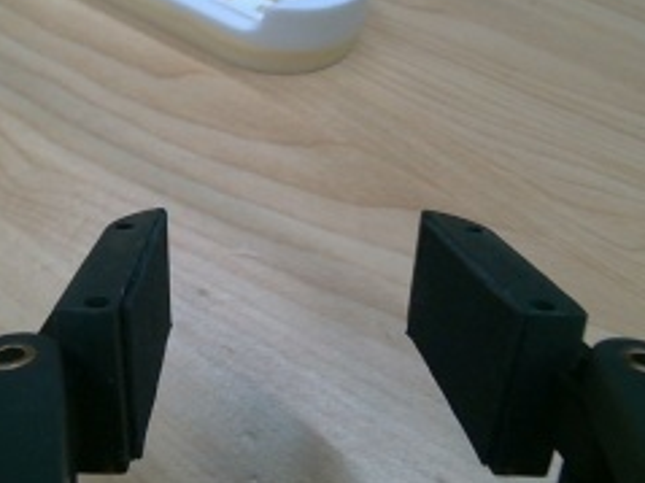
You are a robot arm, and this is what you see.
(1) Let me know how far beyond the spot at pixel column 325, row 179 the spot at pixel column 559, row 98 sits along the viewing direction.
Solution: 0.048 meters
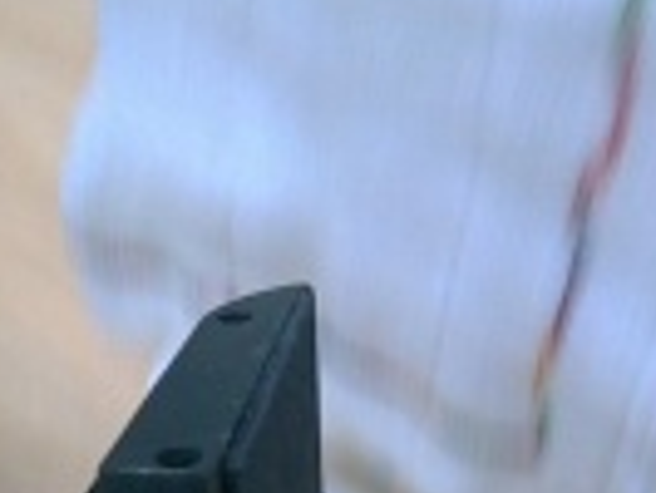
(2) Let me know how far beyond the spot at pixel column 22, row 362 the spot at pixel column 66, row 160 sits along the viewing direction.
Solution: 0.086 meters
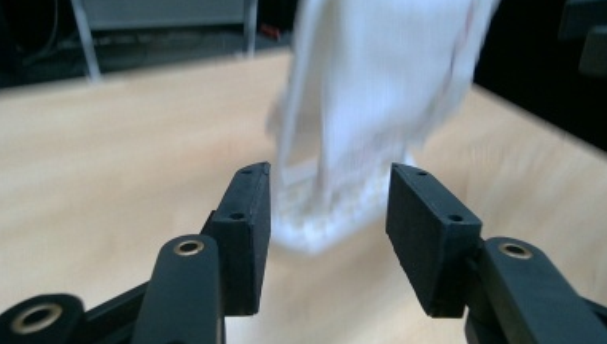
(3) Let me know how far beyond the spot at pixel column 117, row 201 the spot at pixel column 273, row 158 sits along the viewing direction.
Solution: 0.073 meters
